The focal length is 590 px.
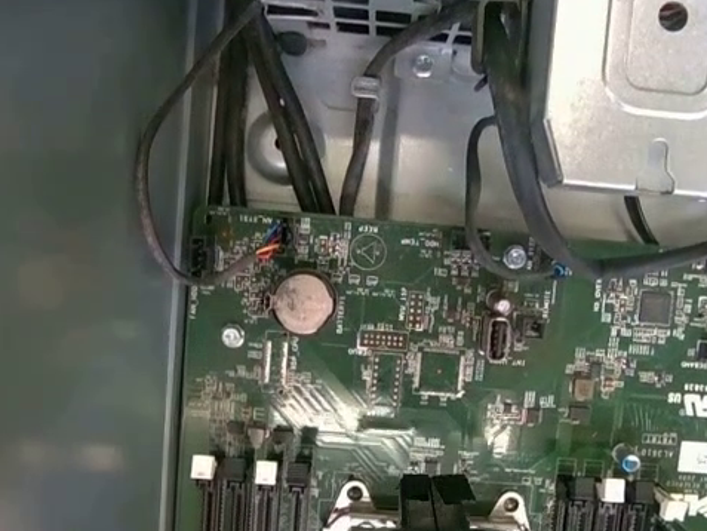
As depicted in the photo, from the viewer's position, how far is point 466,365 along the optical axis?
20.4 cm

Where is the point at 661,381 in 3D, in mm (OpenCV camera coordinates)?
(111, 42, 202)

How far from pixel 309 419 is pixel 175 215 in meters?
0.083

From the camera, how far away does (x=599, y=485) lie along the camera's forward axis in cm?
19.2

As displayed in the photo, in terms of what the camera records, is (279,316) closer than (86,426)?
No

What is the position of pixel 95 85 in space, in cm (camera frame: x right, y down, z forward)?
(-5.7, -4.0, 13.4)

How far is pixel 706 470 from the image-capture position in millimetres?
203

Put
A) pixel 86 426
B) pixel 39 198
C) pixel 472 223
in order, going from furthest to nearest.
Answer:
pixel 472 223, pixel 86 426, pixel 39 198

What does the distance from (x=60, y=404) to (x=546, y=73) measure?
125mm

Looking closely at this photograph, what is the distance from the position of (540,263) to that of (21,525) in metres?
0.163

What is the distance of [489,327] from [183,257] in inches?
4.09

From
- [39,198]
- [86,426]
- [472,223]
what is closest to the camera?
[39,198]

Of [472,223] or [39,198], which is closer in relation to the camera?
[39,198]

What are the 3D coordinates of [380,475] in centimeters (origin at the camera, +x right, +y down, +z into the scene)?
(1.0, 7.5, 20.8)

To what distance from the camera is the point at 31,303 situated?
0.116 metres

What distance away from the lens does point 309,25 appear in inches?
7.93

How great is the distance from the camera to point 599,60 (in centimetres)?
11.6

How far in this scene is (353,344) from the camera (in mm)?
206

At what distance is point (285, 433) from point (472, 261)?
0.089 meters

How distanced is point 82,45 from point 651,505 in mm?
218

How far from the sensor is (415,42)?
0.193 metres

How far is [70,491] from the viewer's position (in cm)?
13.9
